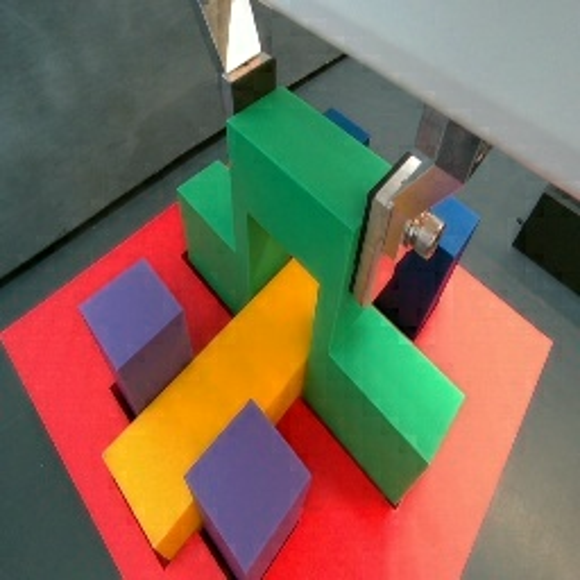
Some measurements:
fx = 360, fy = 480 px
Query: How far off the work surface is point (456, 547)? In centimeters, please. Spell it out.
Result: Five centimetres
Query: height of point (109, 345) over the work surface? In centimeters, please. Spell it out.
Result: Eleven centimetres
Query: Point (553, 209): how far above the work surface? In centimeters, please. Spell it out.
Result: Four centimetres
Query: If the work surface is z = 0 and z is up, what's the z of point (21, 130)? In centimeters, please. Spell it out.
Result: Six centimetres
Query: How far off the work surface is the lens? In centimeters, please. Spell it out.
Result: Twenty-three centimetres
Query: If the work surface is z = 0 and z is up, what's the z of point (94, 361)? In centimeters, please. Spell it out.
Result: Five centimetres
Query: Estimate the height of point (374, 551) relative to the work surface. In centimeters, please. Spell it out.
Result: Five centimetres
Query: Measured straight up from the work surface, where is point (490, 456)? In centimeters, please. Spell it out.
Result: Five centimetres
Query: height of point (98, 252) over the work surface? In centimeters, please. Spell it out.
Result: Zero centimetres
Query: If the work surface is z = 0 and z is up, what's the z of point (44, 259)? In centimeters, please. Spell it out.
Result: Zero centimetres
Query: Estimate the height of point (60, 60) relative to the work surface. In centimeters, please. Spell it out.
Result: Eight centimetres
